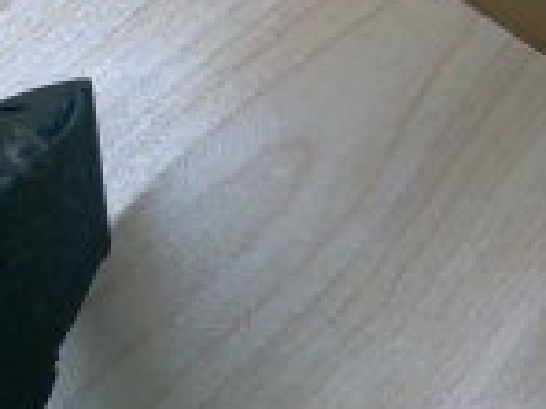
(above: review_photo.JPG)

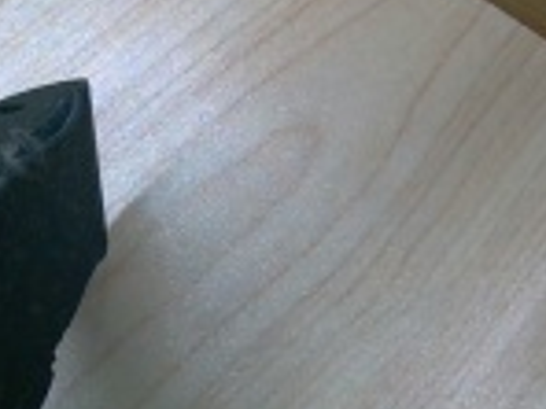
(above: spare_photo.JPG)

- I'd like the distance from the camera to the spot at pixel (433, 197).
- 103 mm
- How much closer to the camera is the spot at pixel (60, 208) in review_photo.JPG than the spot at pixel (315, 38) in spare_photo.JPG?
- 32 mm
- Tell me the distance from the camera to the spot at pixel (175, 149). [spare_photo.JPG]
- 108 mm
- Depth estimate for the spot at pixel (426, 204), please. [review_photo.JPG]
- 103 mm
